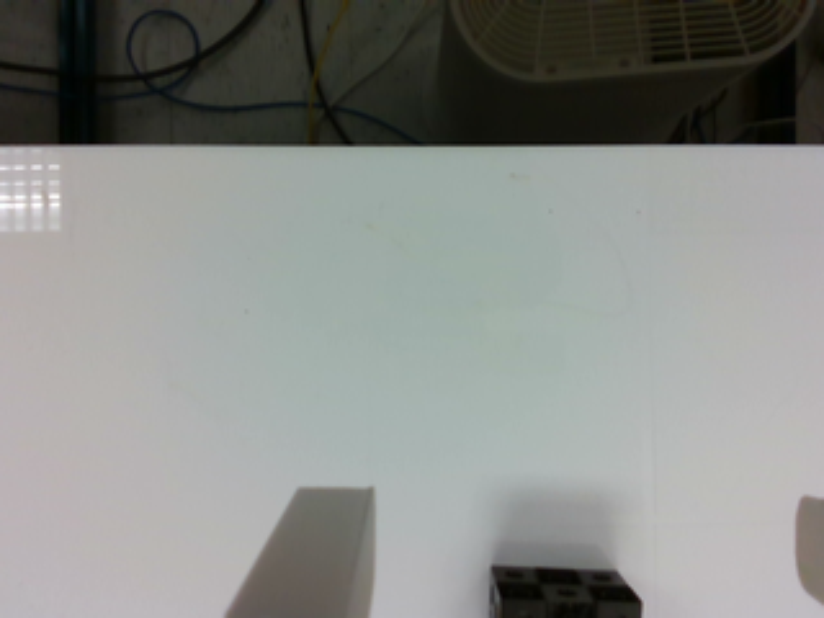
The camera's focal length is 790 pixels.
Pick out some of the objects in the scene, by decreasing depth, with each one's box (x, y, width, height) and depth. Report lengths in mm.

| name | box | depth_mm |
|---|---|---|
| black cable | [0, 0, 265, 82] | 1114 |
| black cube | [489, 566, 155, 52] | 328 |

